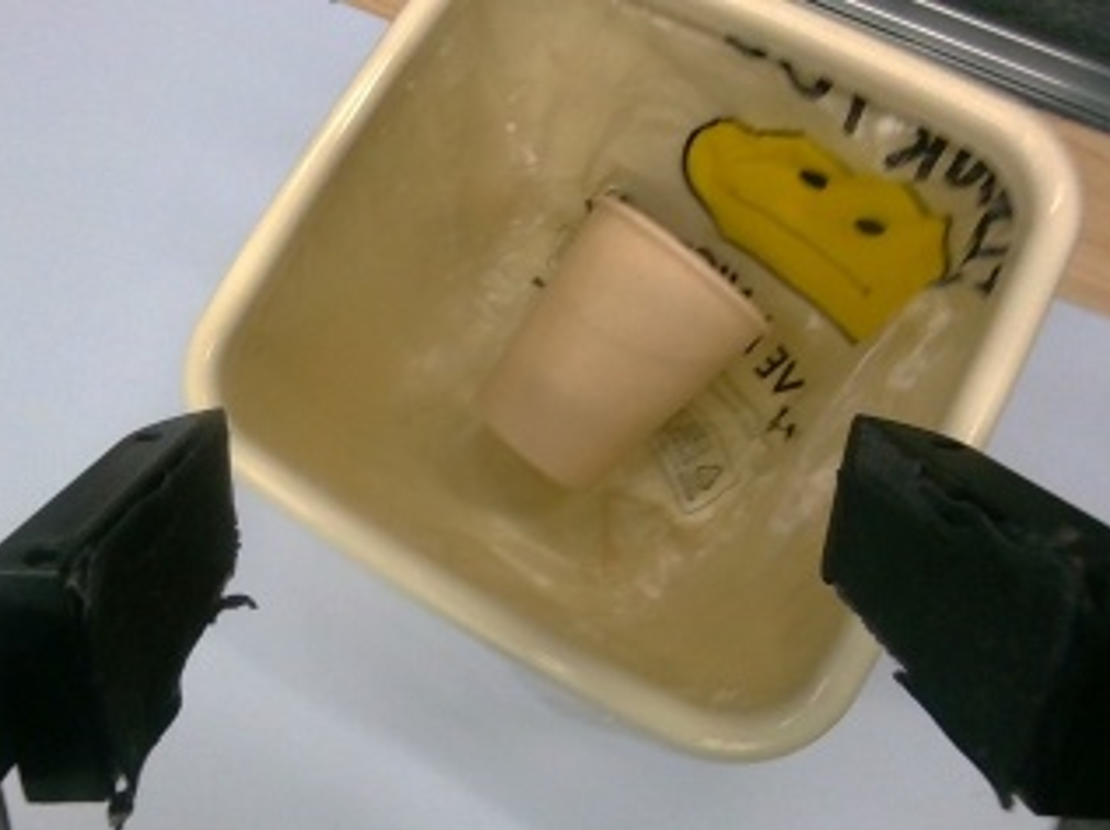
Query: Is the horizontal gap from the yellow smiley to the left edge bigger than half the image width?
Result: yes
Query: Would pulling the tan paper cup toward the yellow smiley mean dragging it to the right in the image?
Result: yes
